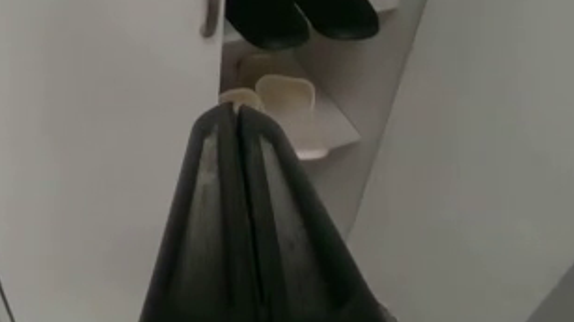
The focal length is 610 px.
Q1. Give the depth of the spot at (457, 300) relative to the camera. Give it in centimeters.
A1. About 93.3 cm

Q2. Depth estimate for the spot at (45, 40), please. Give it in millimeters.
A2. About 452 mm

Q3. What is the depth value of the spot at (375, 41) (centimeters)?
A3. About 81.2 cm

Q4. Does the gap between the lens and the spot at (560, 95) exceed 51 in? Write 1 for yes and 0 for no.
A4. 0

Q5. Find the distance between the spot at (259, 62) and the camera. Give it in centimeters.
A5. About 92.1 cm

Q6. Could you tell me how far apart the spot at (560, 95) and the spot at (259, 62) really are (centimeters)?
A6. About 40.9 cm

